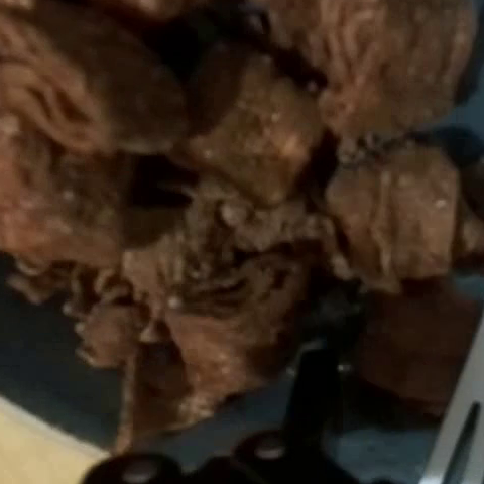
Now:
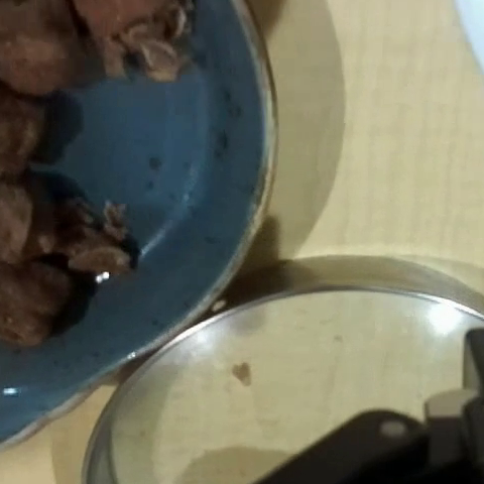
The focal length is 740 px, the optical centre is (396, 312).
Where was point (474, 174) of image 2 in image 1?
out of view
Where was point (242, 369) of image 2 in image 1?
out of view
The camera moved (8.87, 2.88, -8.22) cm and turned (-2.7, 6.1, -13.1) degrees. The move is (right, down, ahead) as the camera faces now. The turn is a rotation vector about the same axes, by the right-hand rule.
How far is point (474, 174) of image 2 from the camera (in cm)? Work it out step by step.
Match in image 1: out of view, so can't triangulate
Depth by eye ≈ 27.6 cm
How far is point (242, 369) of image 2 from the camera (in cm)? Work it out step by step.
Match in image 1: out of view, so can't triangulate
Depth by eye ≈ 30.6 cm
